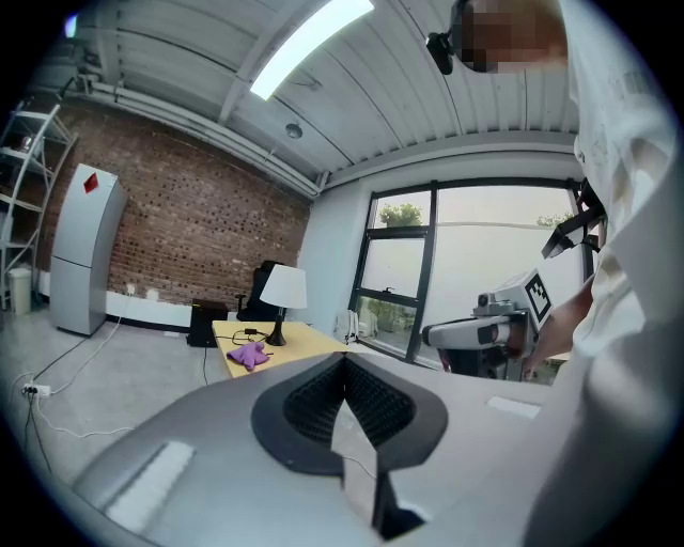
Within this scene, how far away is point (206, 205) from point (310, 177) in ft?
5.57

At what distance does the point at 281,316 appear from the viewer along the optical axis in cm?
71.4

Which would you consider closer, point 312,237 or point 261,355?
point 261,355

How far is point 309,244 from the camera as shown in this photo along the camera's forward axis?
2686 mm

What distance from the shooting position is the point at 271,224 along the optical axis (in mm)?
2373

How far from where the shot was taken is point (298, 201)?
8.751 feet

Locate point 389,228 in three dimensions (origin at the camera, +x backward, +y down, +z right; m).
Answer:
(-2.010, -0.581, 0.627)

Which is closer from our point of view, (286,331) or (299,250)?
(286,331)

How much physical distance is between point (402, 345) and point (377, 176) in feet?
7.31

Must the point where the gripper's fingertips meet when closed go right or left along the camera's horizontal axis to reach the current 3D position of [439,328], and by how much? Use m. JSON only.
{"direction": "right", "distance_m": 0.111}

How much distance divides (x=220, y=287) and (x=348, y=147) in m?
2.60

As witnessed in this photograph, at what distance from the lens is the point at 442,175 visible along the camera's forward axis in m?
1.60

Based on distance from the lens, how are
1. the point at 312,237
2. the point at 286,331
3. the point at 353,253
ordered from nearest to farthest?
the point at 286,331
the point at 353,253
the point at 312,237

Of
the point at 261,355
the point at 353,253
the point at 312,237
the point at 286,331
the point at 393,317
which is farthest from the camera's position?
the point at 312,237

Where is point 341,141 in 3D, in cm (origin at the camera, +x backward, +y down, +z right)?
(-179.3, -174.1, 0.3)

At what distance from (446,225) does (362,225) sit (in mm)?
1093

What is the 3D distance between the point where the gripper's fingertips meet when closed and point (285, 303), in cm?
57.2

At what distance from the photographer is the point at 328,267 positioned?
7.467 ft

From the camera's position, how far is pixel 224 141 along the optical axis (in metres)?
1.43

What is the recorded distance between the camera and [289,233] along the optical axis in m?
2.60

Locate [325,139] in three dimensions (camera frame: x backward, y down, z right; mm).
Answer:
(-1793, -1786, -211)

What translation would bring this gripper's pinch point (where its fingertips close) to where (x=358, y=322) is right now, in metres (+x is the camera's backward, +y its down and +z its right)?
(-1.862, 0.570, 0.210)

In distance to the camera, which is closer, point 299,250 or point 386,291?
point 386,291

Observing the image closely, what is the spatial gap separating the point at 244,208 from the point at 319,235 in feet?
3.95

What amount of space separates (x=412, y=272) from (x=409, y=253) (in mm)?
237

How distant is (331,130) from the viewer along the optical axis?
1.64 metres

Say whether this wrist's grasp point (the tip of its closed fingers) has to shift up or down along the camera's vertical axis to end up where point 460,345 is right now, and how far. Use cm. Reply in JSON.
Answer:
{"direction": "down", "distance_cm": 3.2}
